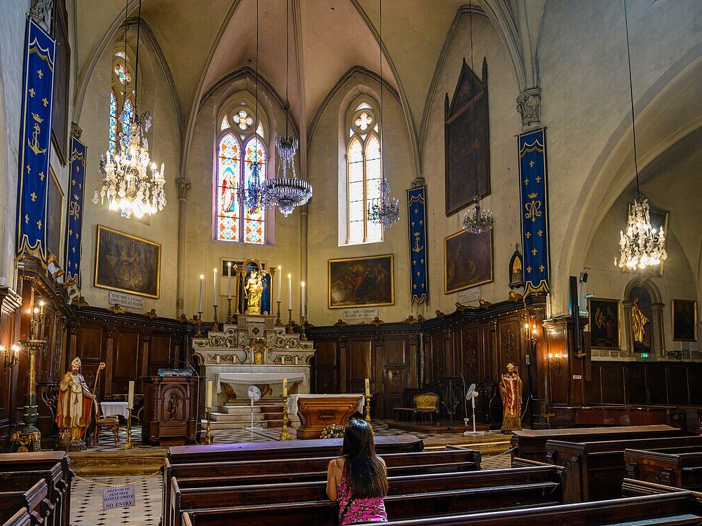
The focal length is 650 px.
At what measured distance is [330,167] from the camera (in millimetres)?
22404

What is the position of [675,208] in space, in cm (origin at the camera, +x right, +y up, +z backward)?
(907, 153, -1816)

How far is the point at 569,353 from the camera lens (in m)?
14.2

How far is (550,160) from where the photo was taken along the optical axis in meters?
15.2

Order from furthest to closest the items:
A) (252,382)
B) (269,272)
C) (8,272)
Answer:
(269,272) → (252,382) → (8,272)

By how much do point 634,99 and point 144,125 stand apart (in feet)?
30.9

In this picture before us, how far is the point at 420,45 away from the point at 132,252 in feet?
34.8

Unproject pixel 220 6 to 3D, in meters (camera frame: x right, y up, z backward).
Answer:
(-3.86, 7.61, -19.24)

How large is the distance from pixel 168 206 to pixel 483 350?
34.3 ft

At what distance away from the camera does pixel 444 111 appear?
19.8 metres

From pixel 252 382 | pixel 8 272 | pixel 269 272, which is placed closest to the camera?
pixel 8 272

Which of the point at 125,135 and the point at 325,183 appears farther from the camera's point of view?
the point at 325,183

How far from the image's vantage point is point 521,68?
15.9m

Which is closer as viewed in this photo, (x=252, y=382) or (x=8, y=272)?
(x=8, y=272)

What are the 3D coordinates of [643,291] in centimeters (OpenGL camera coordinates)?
(800, -79, -1779)

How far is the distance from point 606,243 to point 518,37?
227 inches

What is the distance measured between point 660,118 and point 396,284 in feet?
30.9

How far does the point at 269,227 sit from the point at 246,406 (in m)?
7.15

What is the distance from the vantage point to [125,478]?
32.5ft

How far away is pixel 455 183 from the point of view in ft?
61.2

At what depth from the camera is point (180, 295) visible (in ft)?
65.8

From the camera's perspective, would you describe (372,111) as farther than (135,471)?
Yes

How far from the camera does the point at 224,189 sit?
71.9ft
